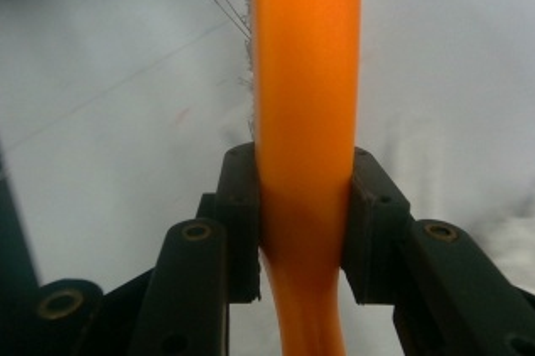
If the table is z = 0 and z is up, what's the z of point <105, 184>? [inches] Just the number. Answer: 0.0
